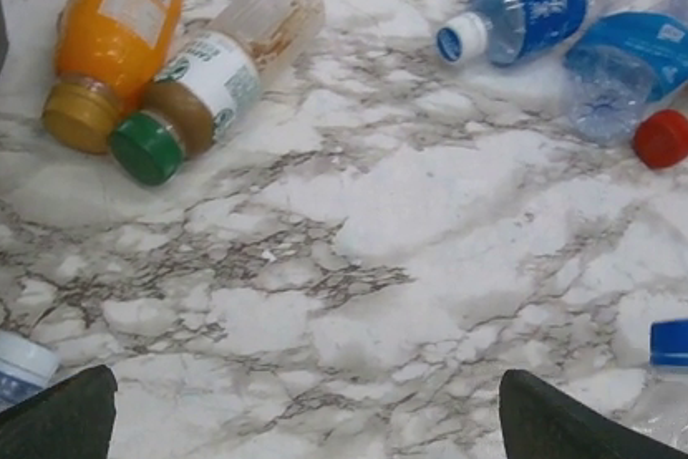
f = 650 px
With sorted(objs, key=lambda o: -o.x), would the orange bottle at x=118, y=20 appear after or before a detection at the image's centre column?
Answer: After.
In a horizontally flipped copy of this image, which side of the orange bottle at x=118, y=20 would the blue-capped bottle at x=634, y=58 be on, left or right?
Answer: Left.
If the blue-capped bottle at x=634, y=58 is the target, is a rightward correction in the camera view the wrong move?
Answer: No.
